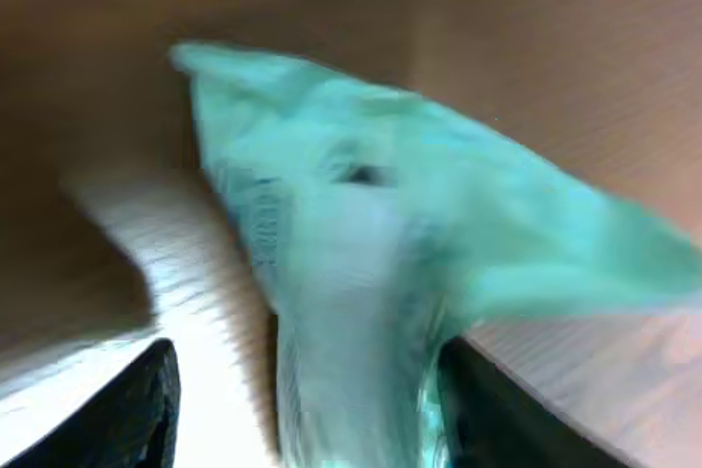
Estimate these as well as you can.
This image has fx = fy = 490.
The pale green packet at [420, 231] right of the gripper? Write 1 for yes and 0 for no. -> 1
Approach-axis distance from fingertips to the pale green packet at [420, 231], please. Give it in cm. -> 3.7
